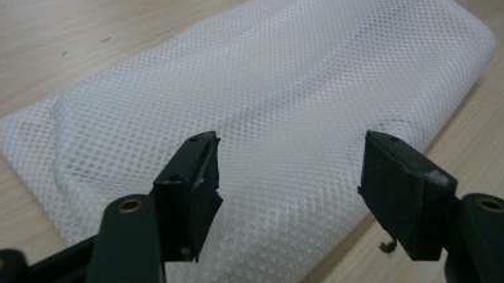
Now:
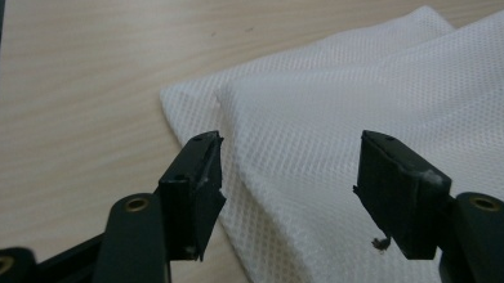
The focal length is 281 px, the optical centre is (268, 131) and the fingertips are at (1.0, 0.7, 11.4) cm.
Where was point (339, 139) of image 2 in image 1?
[193, 124]
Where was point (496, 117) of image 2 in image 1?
[353, 62]
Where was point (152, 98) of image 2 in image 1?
out of view
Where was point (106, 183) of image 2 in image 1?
out of view
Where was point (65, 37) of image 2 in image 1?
out of view
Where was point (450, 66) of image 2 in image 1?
[308, 25]
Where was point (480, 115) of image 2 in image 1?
[337, 63]
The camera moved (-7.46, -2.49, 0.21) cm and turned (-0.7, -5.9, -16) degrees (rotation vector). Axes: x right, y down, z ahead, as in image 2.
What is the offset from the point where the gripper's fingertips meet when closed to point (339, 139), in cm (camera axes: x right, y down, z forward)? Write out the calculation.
In image 1: (193, 124)
Lens distortion: small
With the camera's turn undone = (193, 124) rotated by (0.7, 5.9, 16) degrees = (228, 105)
Shift in x = 228 − 339 = -111 px
Pixels from centre = 228 − 268 = -40 px
Depth = (focal length × move right − pixels from centre × move ahead) / shift = (281 × (-7.46) − (-40) × 0.21) / (-111) = (-2096.26 − (-8.4)) / (-111) = -2087.86 / (-111) = 18.8 cm
Right of the camera = (x − centre x) × depth / focal length = (339 − 268) × 18.8 / 281 = 4.8 cm
Down from the camera = (y − centre y) × depth / focal length = (139 − 131) × 18.8 / 281 = 0.5 cm
Offset = (right, down, depth) − fingertips = (4.8, 0.5, 18.8) − (1.0, 0.7, 11.4) = (3.8, -0.2, 7.4) cm
If I closed now, would that point be between the fingertips? no
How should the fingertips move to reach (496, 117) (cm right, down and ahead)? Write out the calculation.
In image 1: (353, 62)
Lens distortion: small
With the camera's turn undone = (353, 62) rotated by (0.7, 5.9, 16) degrees = (403, 87)
Shift in x = 403 − 496 = -93 px
Pixels from centre = 403 − 268 = 135 px
Depth = (focal length × move right − pixels from centre × move ahead) / shift = (281 × (-7.46) − 135 × 0.21) / (-93) = (-2096.26 − 28.35) / (-93) = -2124.61 / (-93) = 22.8 cm
Right of the camera ≈ 18.8 cm
Down from the camera ≈ -1.1 cm
Offset = (right, down, depth) − fingertips = (18.8, -1.1, 22.8) − (1.0, 0.7, 11.4) = (17.8, -1.8, 11.4) cm
If I closed now, would that point be between the fingertips? no
